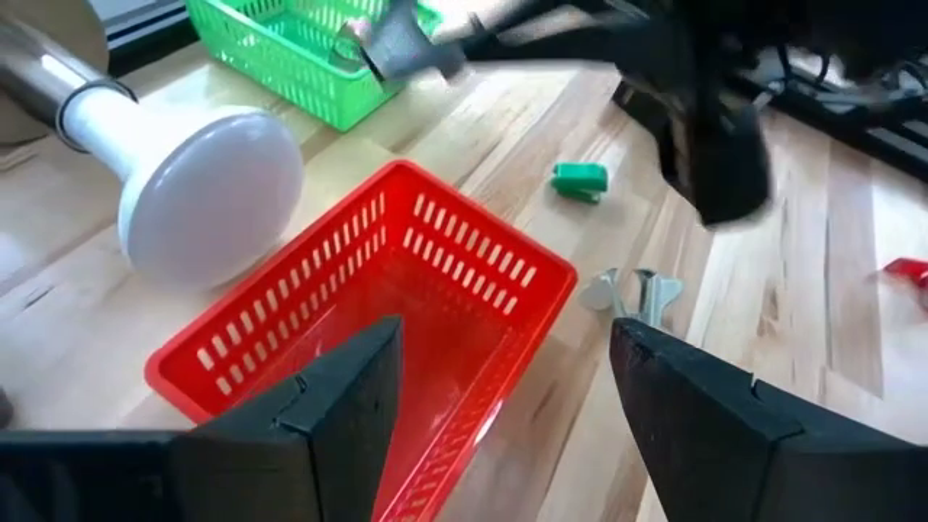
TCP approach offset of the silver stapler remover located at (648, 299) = 16.2 centimeters
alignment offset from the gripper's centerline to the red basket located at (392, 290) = Left: 5.4 centimeters, then down: 5.0 centimeters
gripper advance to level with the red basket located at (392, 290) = 15.0 centimeters
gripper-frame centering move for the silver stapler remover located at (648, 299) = Right: 9.9 centimeters, then down: 6.1 centimeters
